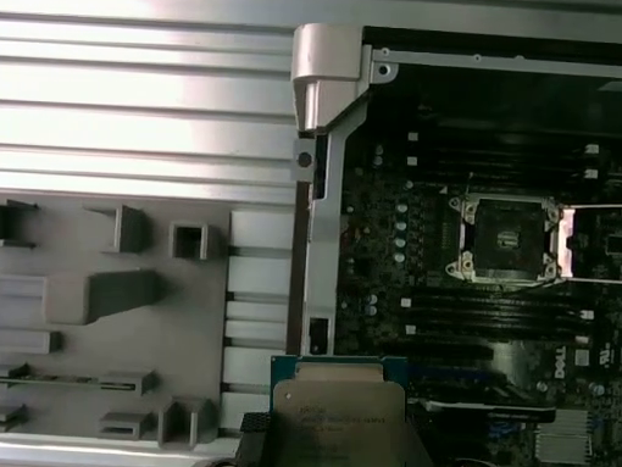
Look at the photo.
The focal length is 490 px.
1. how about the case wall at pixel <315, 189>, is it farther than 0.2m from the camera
yep
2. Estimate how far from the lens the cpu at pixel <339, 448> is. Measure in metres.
0.150m
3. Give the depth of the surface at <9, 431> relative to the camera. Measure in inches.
16.1in
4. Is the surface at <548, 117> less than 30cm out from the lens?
nope
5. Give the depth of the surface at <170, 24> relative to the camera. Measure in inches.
17.2in
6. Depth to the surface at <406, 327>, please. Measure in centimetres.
39.3cm
